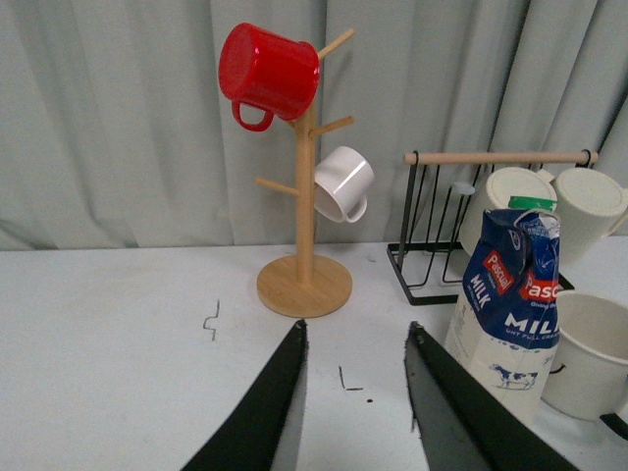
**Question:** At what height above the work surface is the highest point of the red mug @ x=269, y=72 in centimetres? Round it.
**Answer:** Measured up from the work surface, the highest point of the red mug @ x=269, y=72 is at 30 cm.

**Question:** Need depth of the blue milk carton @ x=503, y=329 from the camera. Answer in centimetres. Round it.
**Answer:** The distance between the lens and the blue milk carton @ x=503, y=329 is 29 cm.

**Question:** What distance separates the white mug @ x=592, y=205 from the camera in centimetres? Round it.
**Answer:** The distance from the camera to the white mug @ x=592, y=205 is 42 cm.

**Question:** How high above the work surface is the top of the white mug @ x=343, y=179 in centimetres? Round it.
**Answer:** The top of the white mug @ x=343, y=179 is 17 cm above the work surface.

